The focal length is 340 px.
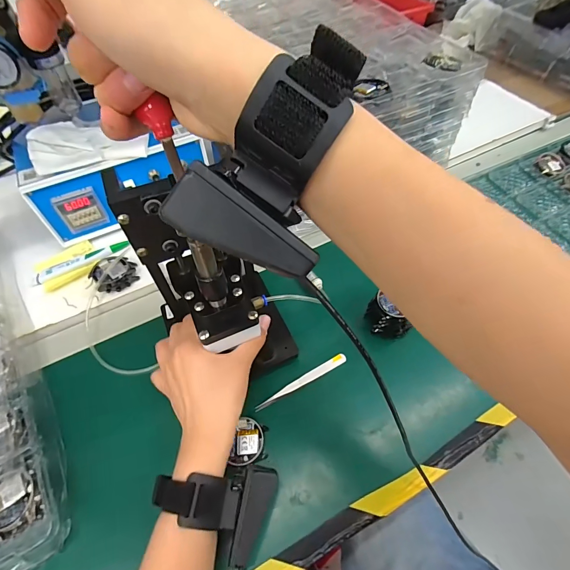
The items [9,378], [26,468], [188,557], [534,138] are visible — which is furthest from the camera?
[534,138]

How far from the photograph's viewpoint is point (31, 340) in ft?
1.332

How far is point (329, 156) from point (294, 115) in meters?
0.020

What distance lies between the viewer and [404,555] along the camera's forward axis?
436mm

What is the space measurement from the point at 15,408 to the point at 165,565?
22.8 centimetres

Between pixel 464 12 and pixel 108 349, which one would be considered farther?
pixel 464 12

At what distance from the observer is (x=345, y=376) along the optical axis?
389mm

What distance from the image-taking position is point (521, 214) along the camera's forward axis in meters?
0.534

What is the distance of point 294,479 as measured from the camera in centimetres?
32.9

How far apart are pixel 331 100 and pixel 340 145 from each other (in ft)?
0.051

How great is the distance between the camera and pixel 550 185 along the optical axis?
559 millimetres

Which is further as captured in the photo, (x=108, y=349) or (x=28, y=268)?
(x=28, y=268)

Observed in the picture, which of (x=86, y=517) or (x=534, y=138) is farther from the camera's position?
(x=534, y=138)

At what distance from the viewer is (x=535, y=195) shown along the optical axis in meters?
0.550

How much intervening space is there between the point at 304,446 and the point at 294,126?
1.032ft

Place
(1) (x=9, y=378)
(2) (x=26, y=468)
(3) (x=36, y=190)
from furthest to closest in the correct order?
(3) (x=36, y=190) → (1) (x=9, y=378) → (2) (x=26, y=468)

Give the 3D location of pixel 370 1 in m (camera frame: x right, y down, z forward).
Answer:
(0.139, -0.461, 0.559)

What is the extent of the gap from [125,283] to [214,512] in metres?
0.293

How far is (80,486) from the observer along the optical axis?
33.5 centimetres

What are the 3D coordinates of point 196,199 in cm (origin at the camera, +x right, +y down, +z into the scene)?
(-3.7, -3.6, 14.6)

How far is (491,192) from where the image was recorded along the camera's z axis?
0.561 m

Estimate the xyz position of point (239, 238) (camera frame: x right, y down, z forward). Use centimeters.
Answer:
(-2.0, -2.1, 15.5)

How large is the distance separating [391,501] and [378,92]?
1.449 feet
